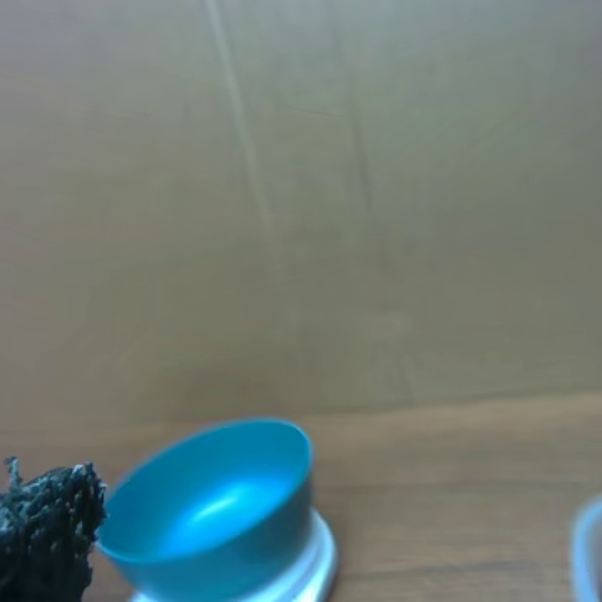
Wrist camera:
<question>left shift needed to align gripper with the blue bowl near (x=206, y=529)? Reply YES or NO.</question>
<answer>YES</answer>
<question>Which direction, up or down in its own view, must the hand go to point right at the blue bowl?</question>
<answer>down</answer>
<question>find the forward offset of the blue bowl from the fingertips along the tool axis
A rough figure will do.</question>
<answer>266 mm</answer>
